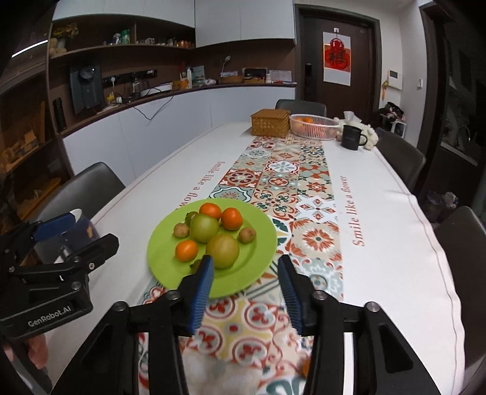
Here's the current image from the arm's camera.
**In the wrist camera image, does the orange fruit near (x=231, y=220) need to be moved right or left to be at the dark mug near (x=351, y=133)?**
Right

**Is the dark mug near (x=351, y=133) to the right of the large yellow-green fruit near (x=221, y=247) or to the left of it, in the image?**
Right

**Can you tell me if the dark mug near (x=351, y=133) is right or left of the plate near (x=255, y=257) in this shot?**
Right

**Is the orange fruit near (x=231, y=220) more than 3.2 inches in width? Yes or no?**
No

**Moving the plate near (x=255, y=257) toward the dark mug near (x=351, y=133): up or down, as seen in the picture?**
Up

